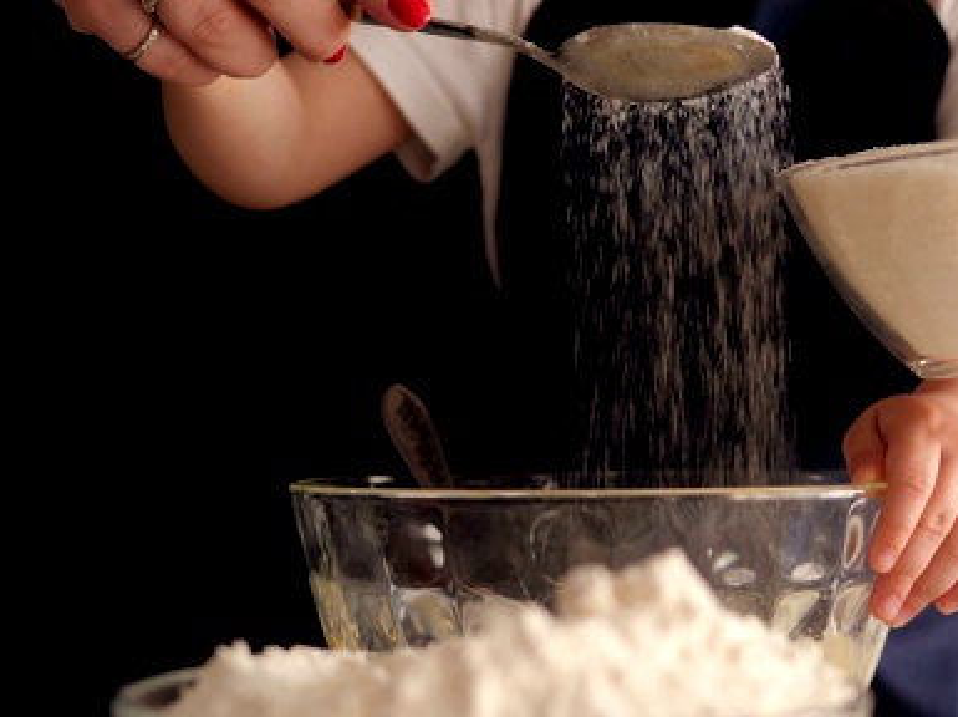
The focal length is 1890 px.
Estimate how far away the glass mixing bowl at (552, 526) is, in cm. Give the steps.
Edges: (297, 537), (873, 578)
Actual span ~ 20.2 cm
Apparent span = sqrt((873 - 297)**2 + (578 - 537)**2) = 577 px
Distance from the camera = focal length * actual span / apparent span = 1890 * 20.2 / 577 = 66.2 cm
